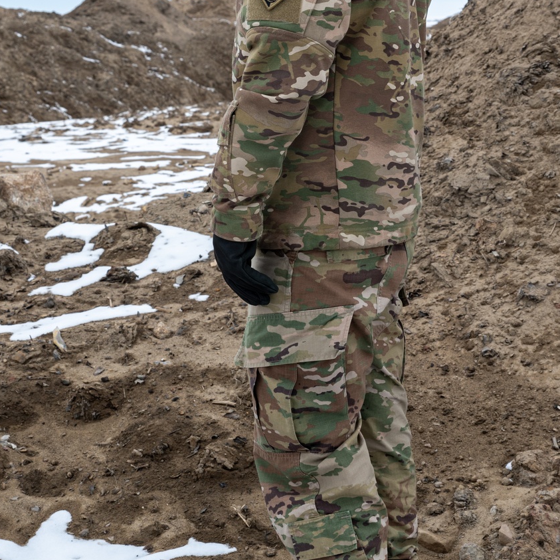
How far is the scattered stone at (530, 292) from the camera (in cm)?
324.6
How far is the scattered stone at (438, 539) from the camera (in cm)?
228.5
